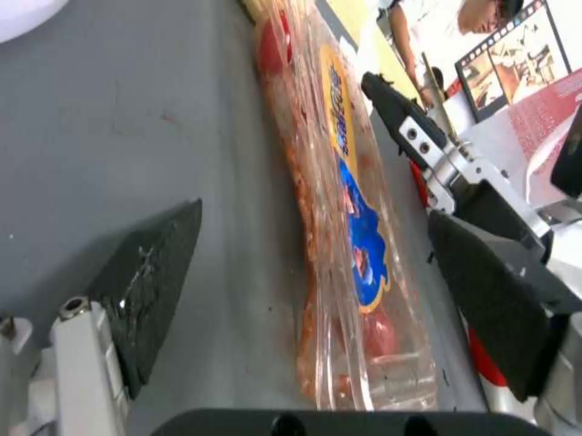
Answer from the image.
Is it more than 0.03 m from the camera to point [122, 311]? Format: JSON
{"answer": true}
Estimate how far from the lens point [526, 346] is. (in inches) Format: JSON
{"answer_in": 3.1}
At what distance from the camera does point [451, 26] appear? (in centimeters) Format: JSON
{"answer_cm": 180.1}
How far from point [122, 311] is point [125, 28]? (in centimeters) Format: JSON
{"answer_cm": 11.4}
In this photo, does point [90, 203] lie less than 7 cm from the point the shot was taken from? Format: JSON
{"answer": false}
